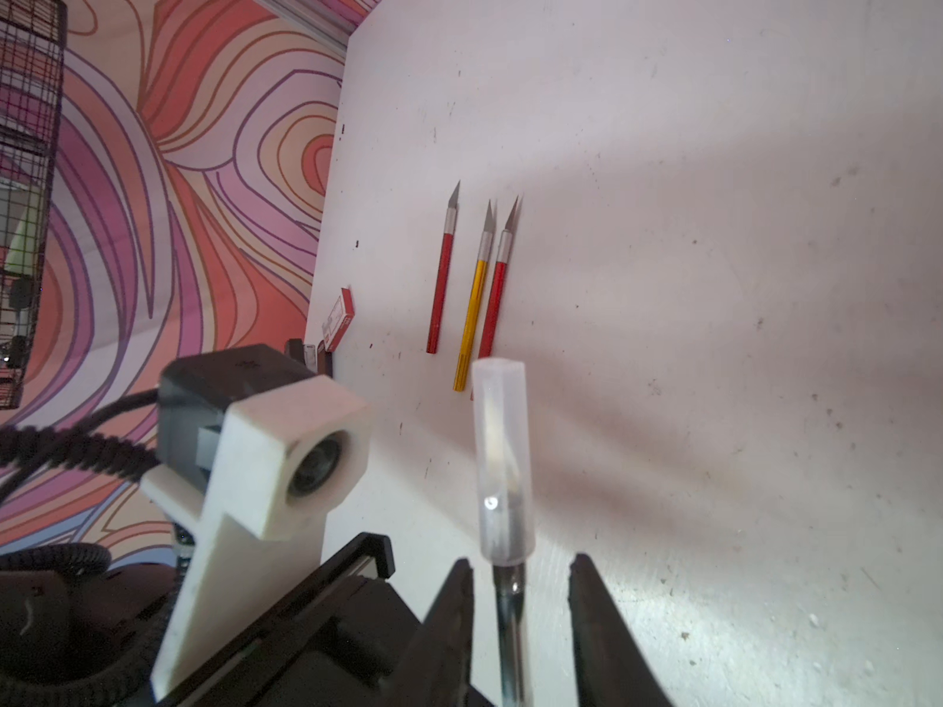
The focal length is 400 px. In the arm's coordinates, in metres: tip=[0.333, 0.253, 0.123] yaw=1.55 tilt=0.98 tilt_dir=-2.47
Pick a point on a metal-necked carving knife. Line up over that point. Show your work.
Metal-necked carving knife: at (511, 617)
Spot straight below the gripper: (527, 578)
Error right in the picture ≈ -0.003 m
Error up in the picture ≈ -0.009 m
Picture right, in the arm's axes = (cos(yaw), sin(yaw)) = (cos(1.55), sin(1.55)) = (0.021, 1.000)
Picture up, in the arm's axes = (-sin(yaw), cos(yaw)) = (-1.000, 0.021)
Move = error right · picture right + error up · picture up = -0.003 · (0.021, 1.000) + (-0.009) · (-1.000, 0.021) = (0.009, -0.003) m
Target = tip + move = (0.333, 0.253) + (0.009, -0.003) = (0.342, 0.250) m
Length of the move = √(0.009² + (-0.003)²) = 0.009 m
Lined up before moving (within 0.02 m)? 0.009 < 0.02, so yes
